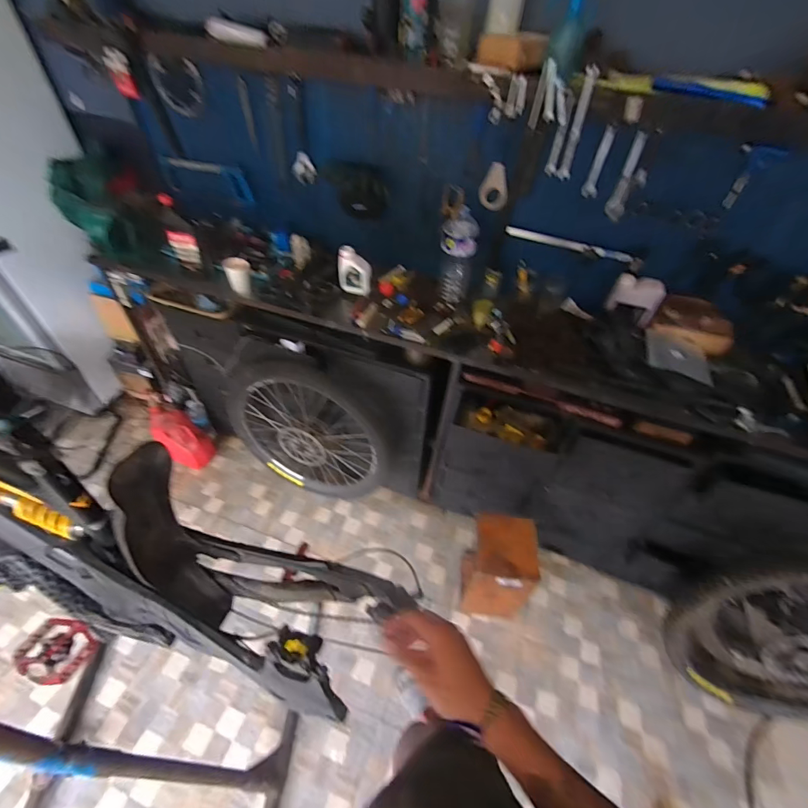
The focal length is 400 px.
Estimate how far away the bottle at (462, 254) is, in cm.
128.5
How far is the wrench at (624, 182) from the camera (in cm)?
106.0
